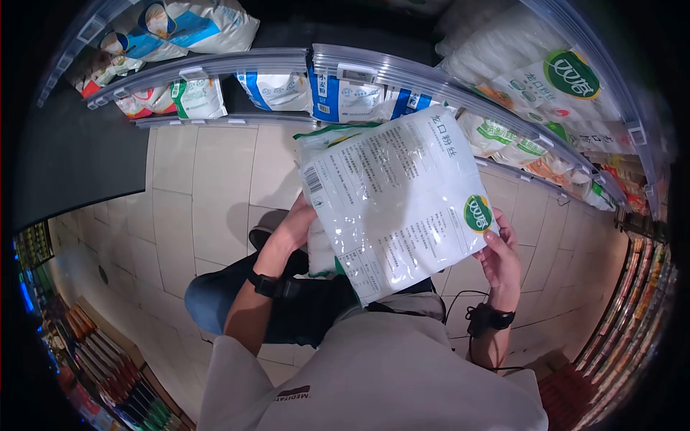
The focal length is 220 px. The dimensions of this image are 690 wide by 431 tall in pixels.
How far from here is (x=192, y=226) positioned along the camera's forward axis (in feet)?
2.620

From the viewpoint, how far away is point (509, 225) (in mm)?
326

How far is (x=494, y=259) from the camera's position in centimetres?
32.7

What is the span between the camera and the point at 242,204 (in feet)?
2.623

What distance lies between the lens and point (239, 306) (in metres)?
0.342

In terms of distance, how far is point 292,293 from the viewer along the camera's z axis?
39.7cm

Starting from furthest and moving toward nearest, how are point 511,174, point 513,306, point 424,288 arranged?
point 511,174
point 424,288
point 513,306

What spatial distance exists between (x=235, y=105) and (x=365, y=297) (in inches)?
27.14

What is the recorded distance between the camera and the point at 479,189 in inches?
11.81

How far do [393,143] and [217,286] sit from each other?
42.3cm

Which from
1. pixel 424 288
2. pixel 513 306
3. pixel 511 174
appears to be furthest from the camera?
pixel 511 174

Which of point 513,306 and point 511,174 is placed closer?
point 513,306

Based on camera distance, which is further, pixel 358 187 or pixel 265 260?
pixel 265 260

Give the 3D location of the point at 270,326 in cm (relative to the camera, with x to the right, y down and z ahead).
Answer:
(-17.6, 25.2, 42.3)

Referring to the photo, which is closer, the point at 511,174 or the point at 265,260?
the point at 265,260

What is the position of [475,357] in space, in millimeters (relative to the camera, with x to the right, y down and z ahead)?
(257, 292, 323)

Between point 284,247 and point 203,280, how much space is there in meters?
0.212

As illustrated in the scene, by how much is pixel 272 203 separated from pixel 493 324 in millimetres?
799

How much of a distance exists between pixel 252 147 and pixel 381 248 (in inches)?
26.81

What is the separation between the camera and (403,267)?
1.022 ft

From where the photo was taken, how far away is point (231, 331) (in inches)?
12.41

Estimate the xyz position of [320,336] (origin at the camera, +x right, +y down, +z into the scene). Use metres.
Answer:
(-0.070, 0.298, 0.476)

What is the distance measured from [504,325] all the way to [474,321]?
0.221 ft
